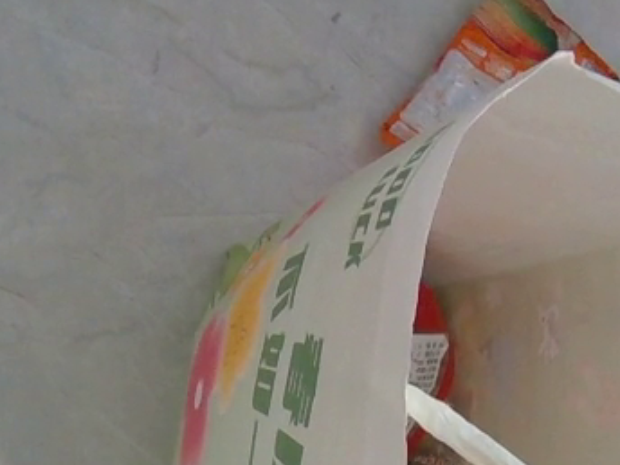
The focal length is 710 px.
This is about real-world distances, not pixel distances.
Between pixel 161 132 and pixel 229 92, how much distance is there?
0.046 metres

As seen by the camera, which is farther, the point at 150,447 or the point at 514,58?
the point at 514,58

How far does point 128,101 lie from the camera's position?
1.238 feet

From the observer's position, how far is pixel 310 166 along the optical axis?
0.406 m

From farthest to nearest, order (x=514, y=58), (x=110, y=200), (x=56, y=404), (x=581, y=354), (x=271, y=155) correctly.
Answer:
1. (x=514, y=58)
2. (x=271, y=155)
3. (x=110, y=200)
4. (x=56, y=404)
5. (x=581, y=354)

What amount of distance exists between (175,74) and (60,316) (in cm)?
14.2

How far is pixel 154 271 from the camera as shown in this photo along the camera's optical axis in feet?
1.189

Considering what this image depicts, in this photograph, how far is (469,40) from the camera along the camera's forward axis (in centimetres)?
43.7

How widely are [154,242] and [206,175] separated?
46 mm

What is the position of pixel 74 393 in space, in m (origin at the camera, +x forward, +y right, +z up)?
(0.336, -0.113, -0.078)

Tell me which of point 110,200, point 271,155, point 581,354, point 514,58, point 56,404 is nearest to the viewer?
point 581,354

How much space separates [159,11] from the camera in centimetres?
39.5

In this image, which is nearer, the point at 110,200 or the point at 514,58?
the point at 110,200

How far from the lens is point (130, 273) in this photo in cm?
35.8

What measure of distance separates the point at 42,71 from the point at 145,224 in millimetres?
92

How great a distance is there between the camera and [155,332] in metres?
0.356

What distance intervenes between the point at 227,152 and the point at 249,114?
2.6 cm

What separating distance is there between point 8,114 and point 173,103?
0.271 ft

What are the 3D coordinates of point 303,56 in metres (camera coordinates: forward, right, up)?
(0.419, -0.003, 0.101)

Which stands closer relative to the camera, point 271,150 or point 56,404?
point 56,404

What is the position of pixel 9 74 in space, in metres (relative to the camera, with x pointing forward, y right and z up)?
(0.360, -0.149, 0.078)

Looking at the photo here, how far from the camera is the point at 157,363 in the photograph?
13.88 inches

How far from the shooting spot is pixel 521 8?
447 mm
